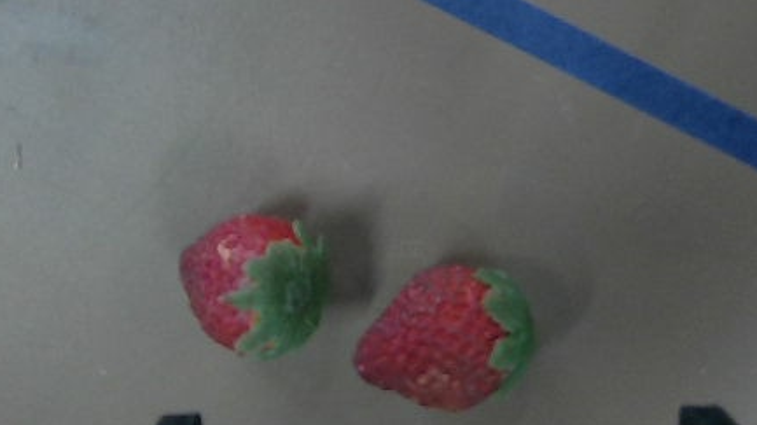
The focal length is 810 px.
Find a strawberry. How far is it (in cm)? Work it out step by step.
Location: (254, 277)
Endpoints: (184, 286), (326, 286)
Size in the image = 326 − 184 = 142 px
Real size ≈ 3.1 cm
Distance from the camera = focal length × real size ÷ size in the image = 810 × 3.1 ÷ 142 = 17.7 cm
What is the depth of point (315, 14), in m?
0.181
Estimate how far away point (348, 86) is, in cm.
18.5
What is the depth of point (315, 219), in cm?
19.5
